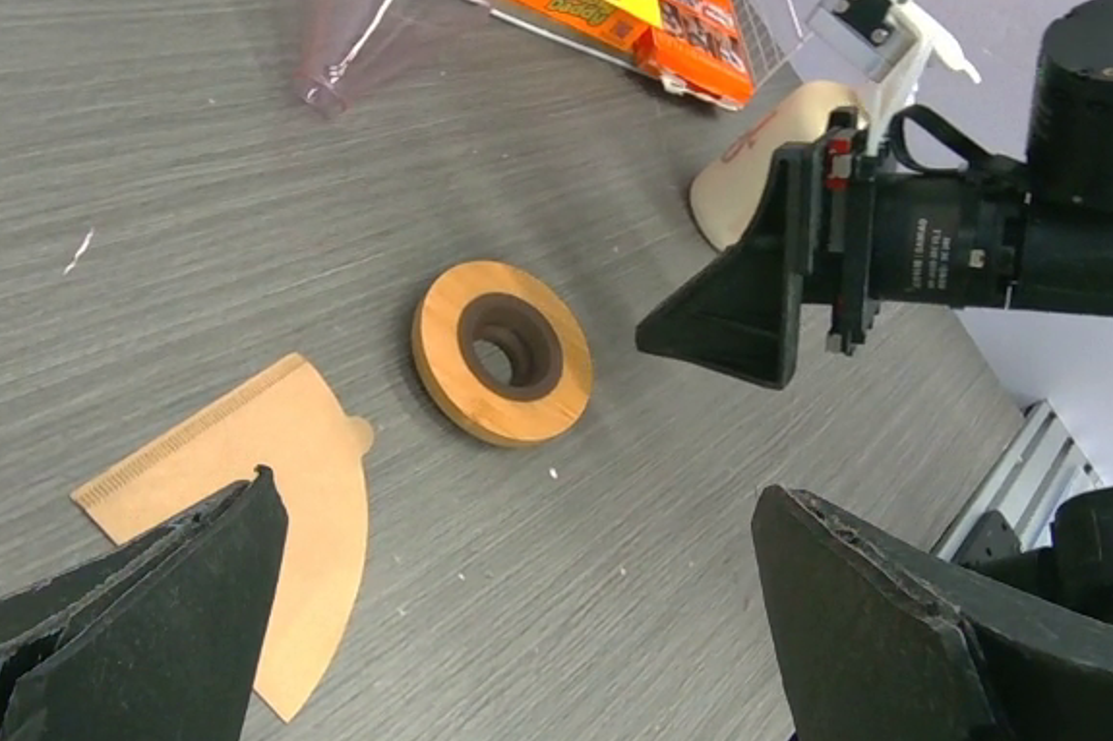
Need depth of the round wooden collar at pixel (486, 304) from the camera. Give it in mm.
427 mm

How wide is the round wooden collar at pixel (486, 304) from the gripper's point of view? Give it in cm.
10 cm

